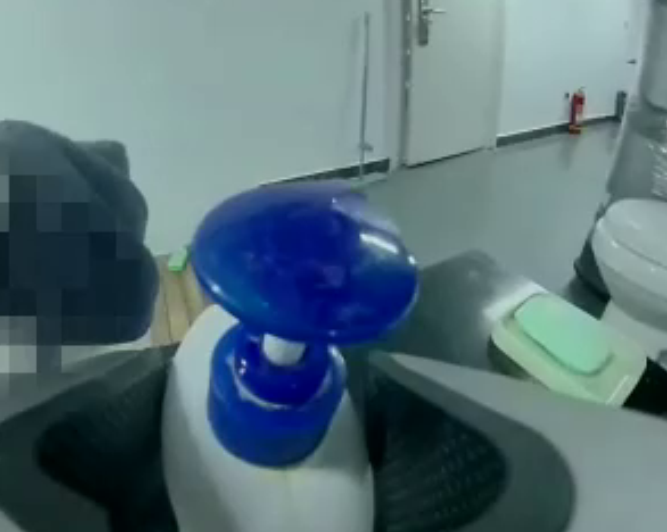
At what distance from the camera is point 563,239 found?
75.59 inches

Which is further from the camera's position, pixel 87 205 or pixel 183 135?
pixel 183 135

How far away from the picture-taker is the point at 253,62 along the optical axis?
1518 millimetres

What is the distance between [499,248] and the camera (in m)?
1.792

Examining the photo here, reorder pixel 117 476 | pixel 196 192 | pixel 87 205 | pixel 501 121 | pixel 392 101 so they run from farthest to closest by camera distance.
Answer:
pixel 501 121 → pixel 392 101 → pixel 196 192 → pixel 87 205 → pixel 117 476

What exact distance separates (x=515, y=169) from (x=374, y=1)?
1614mm

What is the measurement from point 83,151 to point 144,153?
1729 millimetres

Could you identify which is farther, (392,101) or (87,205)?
(392,101)

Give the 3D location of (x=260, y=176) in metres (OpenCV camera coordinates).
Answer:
(-0.408, -0.504, 1.867)

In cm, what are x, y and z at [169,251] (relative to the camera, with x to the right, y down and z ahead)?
(-93.3, -5.8, 184.0)

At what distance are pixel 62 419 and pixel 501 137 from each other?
10.491ft

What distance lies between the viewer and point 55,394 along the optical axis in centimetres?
6.0

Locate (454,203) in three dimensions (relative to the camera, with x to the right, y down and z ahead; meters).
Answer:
(0.735, -0.355, 2.051)

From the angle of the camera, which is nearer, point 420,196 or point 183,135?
point 183,135

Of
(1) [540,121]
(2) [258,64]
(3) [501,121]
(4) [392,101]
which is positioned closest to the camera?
(2) [258,64]

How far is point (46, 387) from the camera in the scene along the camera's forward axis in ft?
0.195

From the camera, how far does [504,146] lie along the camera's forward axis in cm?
275.2

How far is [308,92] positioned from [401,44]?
0.706 metres

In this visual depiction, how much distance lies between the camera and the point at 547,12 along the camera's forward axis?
230.0 centimetres

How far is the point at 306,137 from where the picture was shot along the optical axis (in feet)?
6.144

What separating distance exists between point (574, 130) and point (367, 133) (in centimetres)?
269.1

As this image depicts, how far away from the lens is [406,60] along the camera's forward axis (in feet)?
6.215

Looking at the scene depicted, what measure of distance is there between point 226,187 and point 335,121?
75.6cm
